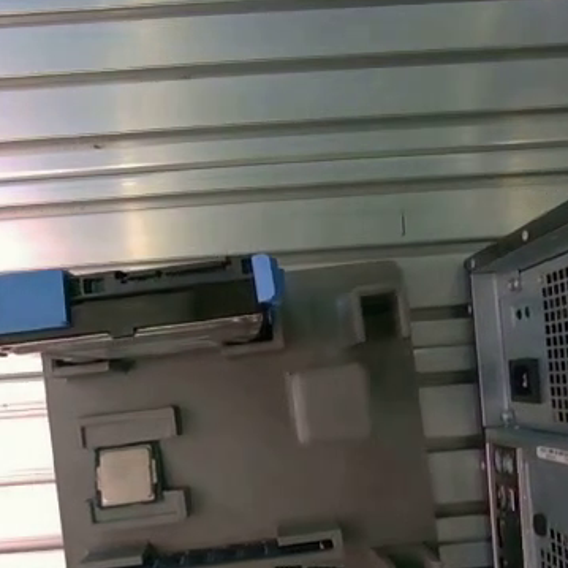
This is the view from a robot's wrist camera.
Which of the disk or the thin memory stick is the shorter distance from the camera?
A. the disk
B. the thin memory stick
A.
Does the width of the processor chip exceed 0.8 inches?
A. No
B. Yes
B.
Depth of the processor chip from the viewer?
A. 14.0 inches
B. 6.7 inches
A.
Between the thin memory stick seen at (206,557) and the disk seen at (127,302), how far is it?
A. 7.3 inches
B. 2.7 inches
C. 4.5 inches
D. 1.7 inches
A.
